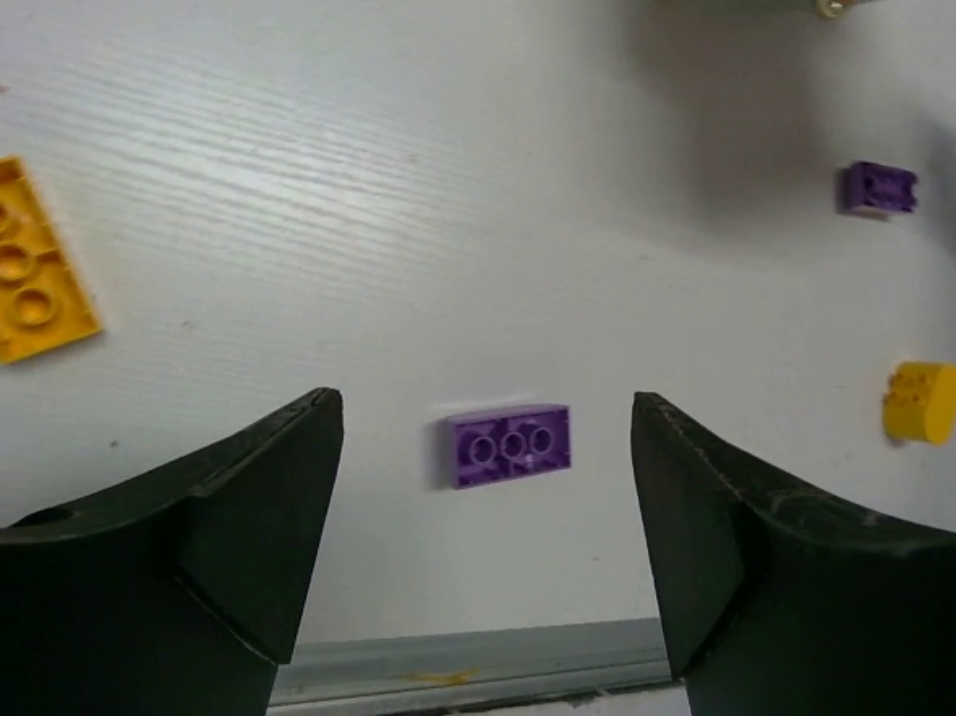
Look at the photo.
If you cropped rows off the top of the photo one at a time, which of the purple lego at (506,444) or the orange lego at (44,306) would disappear first?

the orange lego

If the purple lego at (506,444) drifted to the left in the image, would it gain clearance from the orange lego at (44,306)?

no

Splitting the image down the middle and listing items per half, on which half's list, left or right, does the orange lego at (44,306) not appear?

right

